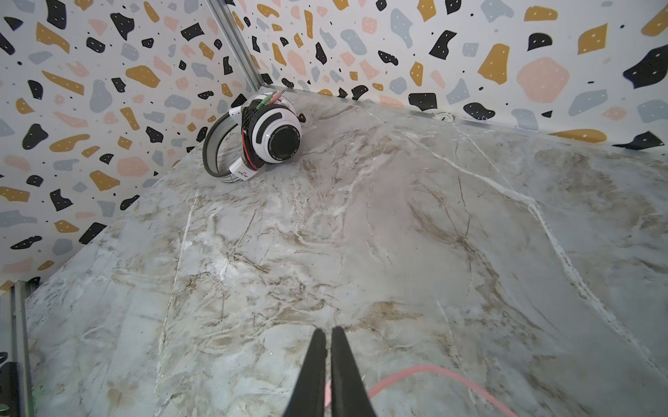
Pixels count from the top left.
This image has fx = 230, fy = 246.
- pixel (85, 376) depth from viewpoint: 13 inches
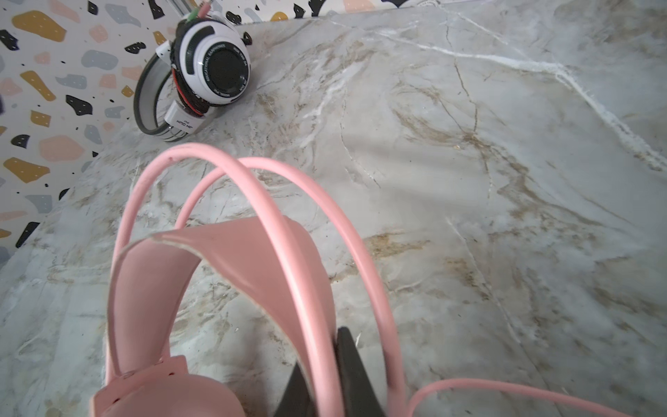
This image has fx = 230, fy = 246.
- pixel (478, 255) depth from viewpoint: 7 inches
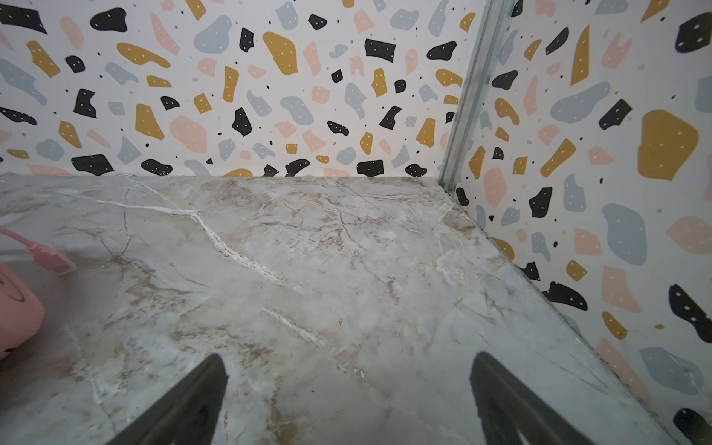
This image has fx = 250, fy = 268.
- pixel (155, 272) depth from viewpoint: 10 inches
